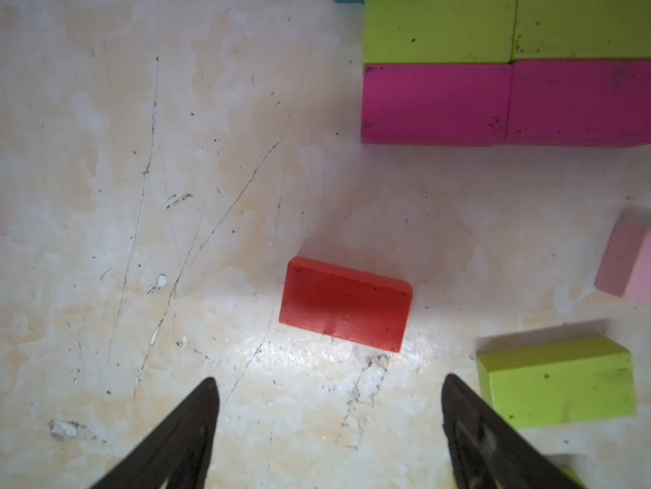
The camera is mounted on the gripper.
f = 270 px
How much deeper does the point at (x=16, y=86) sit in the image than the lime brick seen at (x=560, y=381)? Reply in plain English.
By about 26 millimeters.
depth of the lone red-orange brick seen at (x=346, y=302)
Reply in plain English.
Approximately 131 millimeters.
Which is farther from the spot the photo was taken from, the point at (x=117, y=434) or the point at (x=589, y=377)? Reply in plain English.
The point at (x=117, y=434).
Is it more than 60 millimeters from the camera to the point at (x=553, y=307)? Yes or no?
Yes
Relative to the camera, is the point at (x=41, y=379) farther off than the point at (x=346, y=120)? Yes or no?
Yes
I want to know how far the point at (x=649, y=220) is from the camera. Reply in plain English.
Estimated at 125 millimeters.
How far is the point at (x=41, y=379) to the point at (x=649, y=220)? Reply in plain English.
That's roughly 345 millimeters.
